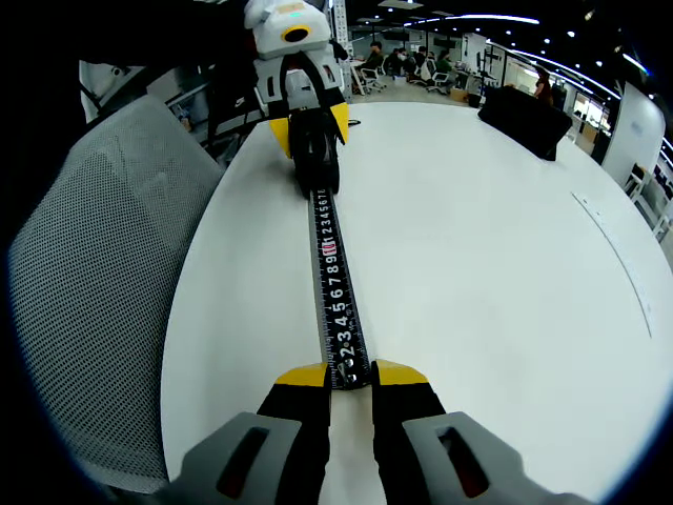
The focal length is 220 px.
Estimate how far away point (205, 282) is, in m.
0.18
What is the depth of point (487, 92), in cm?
37.1
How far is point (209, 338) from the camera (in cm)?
14.3
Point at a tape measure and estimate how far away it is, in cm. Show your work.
Position in the image: (334, 297)
Edges: (316, 293), (352, 285)
Apparent size = √((352 - 316)² + (293 - 285)²) = 37 px
Real size ≈ 2.5 cm
Distance from the camera = focal length × real size / apparent size = 220 × 2.5 / 37 = 14.9 cm
